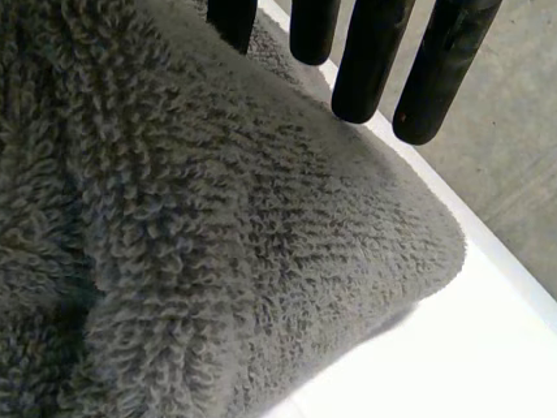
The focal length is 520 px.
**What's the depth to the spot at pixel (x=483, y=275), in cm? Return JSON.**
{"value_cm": 42}

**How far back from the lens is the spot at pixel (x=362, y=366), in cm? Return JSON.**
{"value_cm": 19}

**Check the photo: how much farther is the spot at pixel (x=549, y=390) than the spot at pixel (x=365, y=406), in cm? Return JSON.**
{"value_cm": 15}

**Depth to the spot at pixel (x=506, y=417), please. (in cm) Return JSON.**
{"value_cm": 25}

